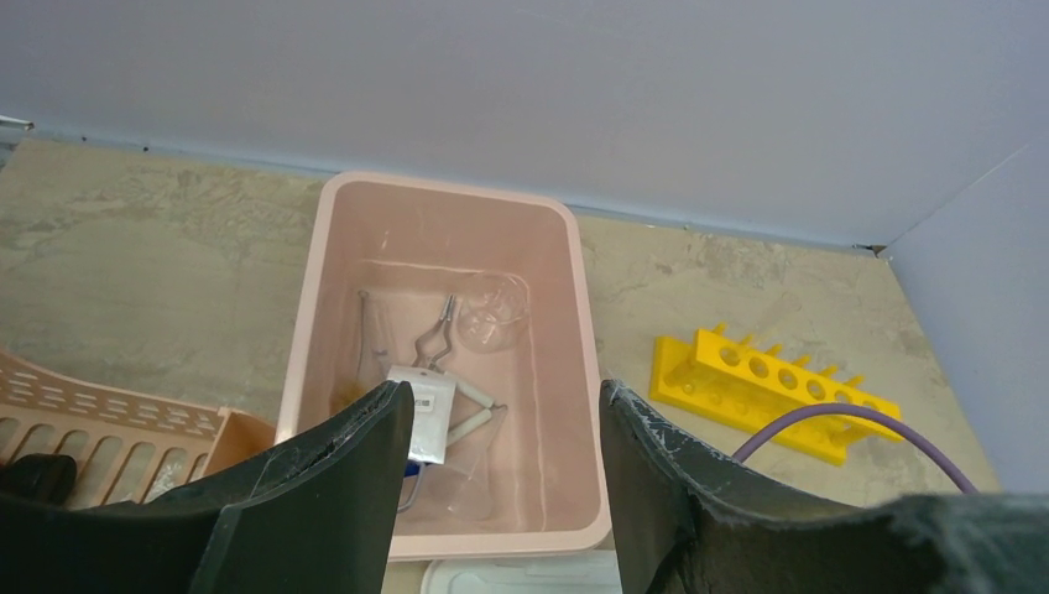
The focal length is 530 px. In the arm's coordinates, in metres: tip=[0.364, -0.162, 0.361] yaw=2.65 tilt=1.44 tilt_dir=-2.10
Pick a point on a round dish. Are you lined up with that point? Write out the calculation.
Round dish: at (492, 309)
Where the gripper would land if lowered straight down: (422, 535)
Offset right in the image ≈ 0.059 m
Offset up in the image ≈ 0.246 m
Image right, in the arm's axes = (cos(yaw), sin(yaw)) = (cos(2.65), sin(2.65)) = (-0.882, 0.472)
Image up, in the arm's axes = (-sin(yaw), cos(yaw)) = (-0.472, -0.882)
Move = offset right · image right + offset up · image up = 0.059 · (-0.882, 0.472) + 0.246 · (-0.472, -0.882) = (-0.168, -0.189) m
New position = tip + move = (0.364, -0.162) + (-0.168, -0.189) = (0.196, -0.351) m
Distance to move = √((-0.168)² + (-0.189)²) = 0.253 m
Lined up (within 0.02 m)? 0.253 ≥ 0.02, so no
